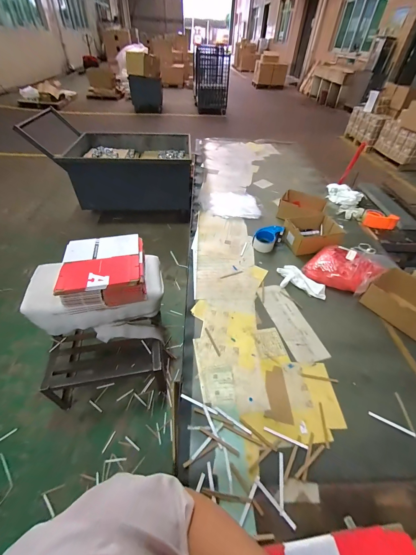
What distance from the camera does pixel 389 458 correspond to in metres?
0.522

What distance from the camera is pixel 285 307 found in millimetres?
802

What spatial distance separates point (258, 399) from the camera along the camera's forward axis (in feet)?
1.944

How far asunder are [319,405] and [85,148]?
2.628m

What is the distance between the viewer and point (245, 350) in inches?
26.97

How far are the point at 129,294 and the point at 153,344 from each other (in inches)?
13.73

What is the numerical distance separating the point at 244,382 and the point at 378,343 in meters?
0.437

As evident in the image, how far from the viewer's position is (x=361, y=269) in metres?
0.805

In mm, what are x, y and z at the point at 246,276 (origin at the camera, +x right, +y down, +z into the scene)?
(144, -5, 893)

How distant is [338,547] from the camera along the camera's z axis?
15.32 inches

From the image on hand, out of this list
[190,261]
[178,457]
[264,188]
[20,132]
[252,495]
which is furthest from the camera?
[20,132]

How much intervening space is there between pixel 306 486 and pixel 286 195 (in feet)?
3.603

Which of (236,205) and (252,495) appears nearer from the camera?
(252,495)

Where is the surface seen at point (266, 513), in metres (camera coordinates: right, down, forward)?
(0.110, 0.441, 0.450)

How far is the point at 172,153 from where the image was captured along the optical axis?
7.650 ft

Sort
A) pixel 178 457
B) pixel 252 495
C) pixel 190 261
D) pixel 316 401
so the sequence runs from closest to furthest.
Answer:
pixel 252 495 < pixel 178 457 < pixel 316 401 < pixel 190 261

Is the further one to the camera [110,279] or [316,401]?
[110,279]

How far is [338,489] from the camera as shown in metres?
0.481

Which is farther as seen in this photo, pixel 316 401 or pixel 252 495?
pixel 316 401

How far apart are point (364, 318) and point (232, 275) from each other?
0.454 meters

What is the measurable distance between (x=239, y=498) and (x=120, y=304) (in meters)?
0.856

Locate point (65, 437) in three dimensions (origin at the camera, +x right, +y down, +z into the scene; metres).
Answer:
(-0.728, 0.820, 1.233)

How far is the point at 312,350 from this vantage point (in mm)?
700
